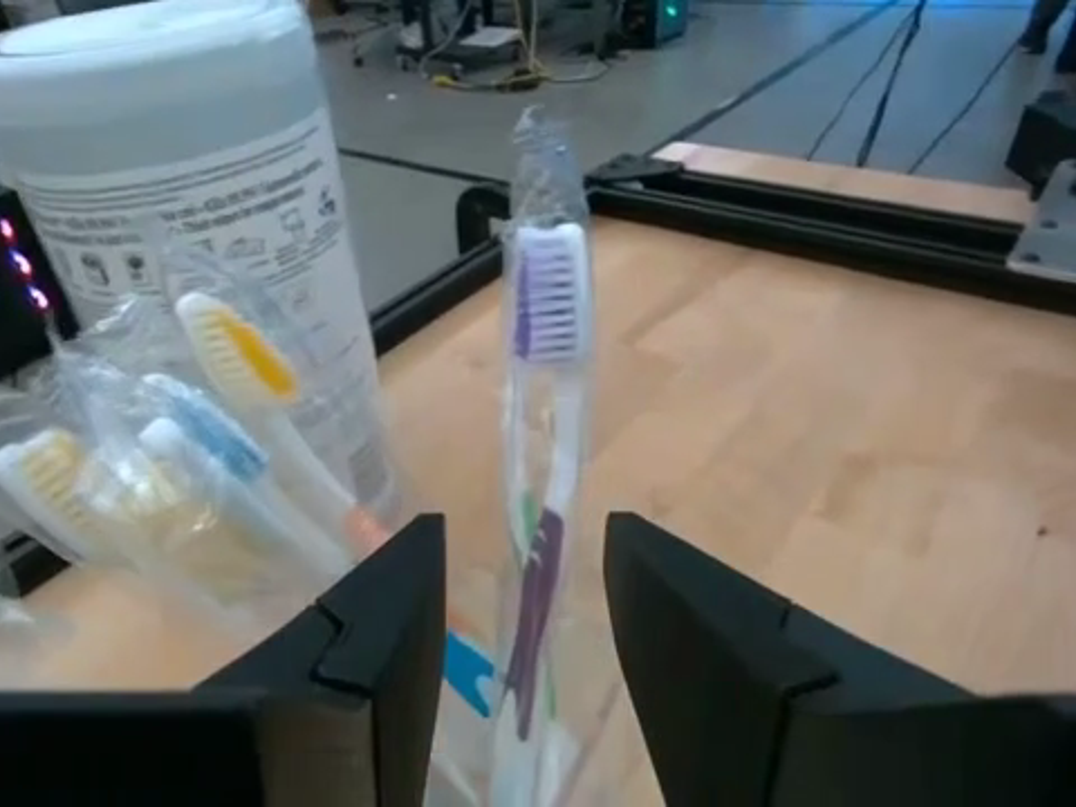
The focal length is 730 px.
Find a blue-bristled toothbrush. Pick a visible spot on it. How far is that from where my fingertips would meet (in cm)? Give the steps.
Where the fingertips would meet: at (521, 537), depth ≈ 11.0 cm
Blue-bristled toothbrush: at (196, 438), depth ≈ 14.6 cm
Ahead = object depth − fingertip depth = 14.6 − 11.0 = 3.6 cm
Right of the fingertips ≈ -6.2 cm
Down from the fingertips ≈ -1.4 cm
Distance = √(ahead² + right² + down²) = √(3.6² + (-6.2)² + (-1.4)²) = 7.3 cm
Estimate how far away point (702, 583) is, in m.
0.080
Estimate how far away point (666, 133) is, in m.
3.163
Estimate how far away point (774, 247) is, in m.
0.510
